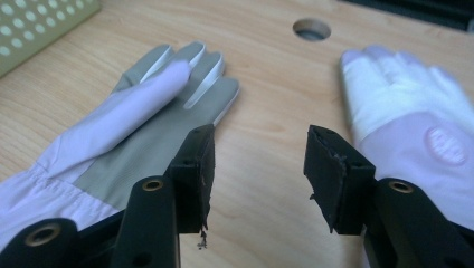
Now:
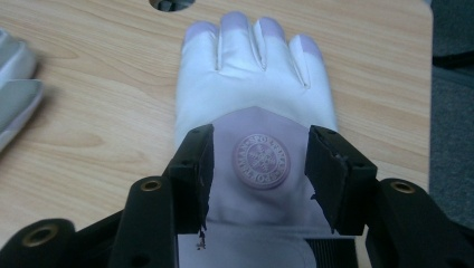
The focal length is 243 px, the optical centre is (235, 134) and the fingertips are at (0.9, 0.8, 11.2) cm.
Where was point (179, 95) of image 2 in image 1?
[355, 100]
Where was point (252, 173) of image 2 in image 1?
[444, 153]
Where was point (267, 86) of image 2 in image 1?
[432, 98]
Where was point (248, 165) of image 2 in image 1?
[440, 147]
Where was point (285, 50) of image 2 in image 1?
[429, 76]
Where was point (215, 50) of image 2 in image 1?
[377, 71]
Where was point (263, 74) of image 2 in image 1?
[425, 90]
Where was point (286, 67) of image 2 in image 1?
[437, 87]
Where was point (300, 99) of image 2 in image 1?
[455, 111]
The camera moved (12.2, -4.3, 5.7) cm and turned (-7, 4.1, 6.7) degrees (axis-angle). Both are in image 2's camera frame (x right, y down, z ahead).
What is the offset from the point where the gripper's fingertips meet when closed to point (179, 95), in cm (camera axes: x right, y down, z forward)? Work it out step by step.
Same point in image 1: (355, 100)
Lens distortion: small
Corrected for the turn = (355, 100) rotated by (7, -4.1, -6.7) degrees = (331, 58)
Shift in x = 331 - 179 = 152 px
Pixels from centre = 331 - 235 = 96 px
Depth = (focal length * move right - pixels from centre * move ahead) / shift = (243 * 12.2 - 96 * 5.7) / 152 = (2964.6 - 547.2) / 152 = 2417.4 / 152 = 15.9 cm
Right of the camera = (x - centre x) * depth / focal length = (179 - 235) * 15.9 / 243 = -3.7 cm
Down from the camera = (y - centre y) * depth / focal length = (95 - 134) * 15.9 / 243 = -2.6 cm
From the fingertips = (right, down, depth) - fingertips = (-3.7, -2.6, 15.9) - (0.9, 0.8, 11.2) = (-4.6, -3.4, 4.7) cm
Is that point where the fingertips would close? no
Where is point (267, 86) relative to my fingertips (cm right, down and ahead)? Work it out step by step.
Same point in image 1: (432, 98)
Lens distortion: small
Corrected for the turn = (432, 98) rotated by (7, -4.1, -6.7) degrees = (403, 48)
Shift in x = 403 - 267 = 136 px
Pixels from centre = 403 - 235 = 168 px
Depth = (focal length * move right - pixels from centre * move ahead) / shift = (243 * 12.2 - 168 * 5.7) / 136 = (2964.6 - 957.6) / 136 = 2007 / 136 = 14.8 cm
Right of the camera = (x - centre x) * depth / focal length = (267 - 235) * 14.8 / 243 = 1.9 cm
Down from the camera = (y - centre y) * depth / focal length = (86 - 134) * 14.8 / 243 = -2.9 cm
From the fingertips = (right, down, depth) - fingertips = (1.9, -2.9, 14.8) - (0.9, 0.8, 11.2) = (1.0, -3.7, 3.6) cm
Is that point where the fingertips would close? no
